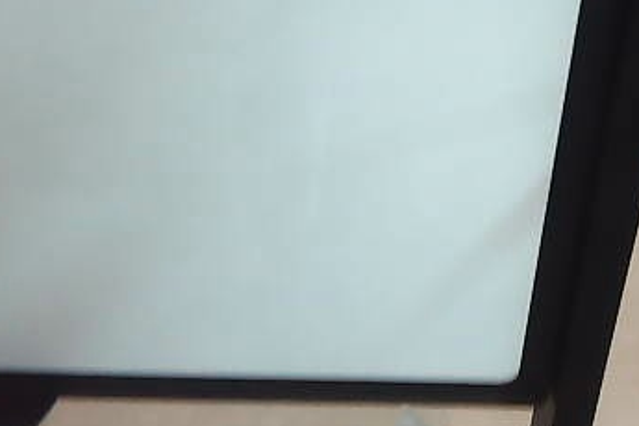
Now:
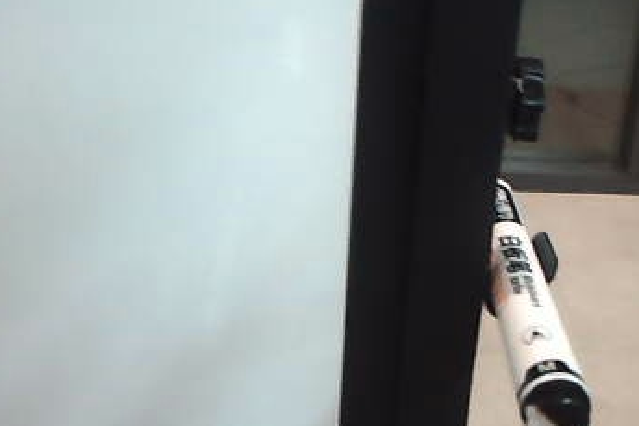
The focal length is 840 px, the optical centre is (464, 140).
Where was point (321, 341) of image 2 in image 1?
[543, 122]
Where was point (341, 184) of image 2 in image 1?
[572, 0]
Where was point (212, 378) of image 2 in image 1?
[463, 148]
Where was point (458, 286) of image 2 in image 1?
out of view
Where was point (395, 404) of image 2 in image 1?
[595, 169]
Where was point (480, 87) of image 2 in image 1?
out of view
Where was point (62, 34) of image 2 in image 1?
out of view
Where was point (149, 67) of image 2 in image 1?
out of view
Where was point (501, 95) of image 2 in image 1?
out of view
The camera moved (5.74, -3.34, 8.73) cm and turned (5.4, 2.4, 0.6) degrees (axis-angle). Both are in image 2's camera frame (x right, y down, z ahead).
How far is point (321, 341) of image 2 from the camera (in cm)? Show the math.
In image 1: (543, 122)
Lens distortion: small
With the camera's turn undone = (543, 122) rotated by (-5.4, -2.4, -0.6) degrees = (508, 201)
Disparity in x = 508 − 321 = 187 px
Pixels from centre = 508 − 464 = 44 px
Depth = (focal length × move right − pixels from centre × move ahead) ÷ disparity = (840 × 5.74 − 44 × 8.73) ÷ 187 = (4821.6 − 384.12) ÷ 187 = 4437.48 ÷ 187 = 23.7 cm
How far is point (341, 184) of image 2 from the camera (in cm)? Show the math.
In image 1: (572, 0)
Lens distortion: small
With the camera's turn undone = (572, 0) rotated by (-5.4, -2.4, -0.6) degrees = (534, 80)
Disparity in x = 534 − 341 = 193 px
Pixels from centre = 534 − 464 = 70 px
Depth = (focal length × move right − pixels from centre × move ahead) ÷ disparity = (840 × 5.74 − 70 × 8.73) ÷ 193 = (4821.6 − 611.1) ÷ 193 = 4210.5 ÷ 193 = 21.8 cm
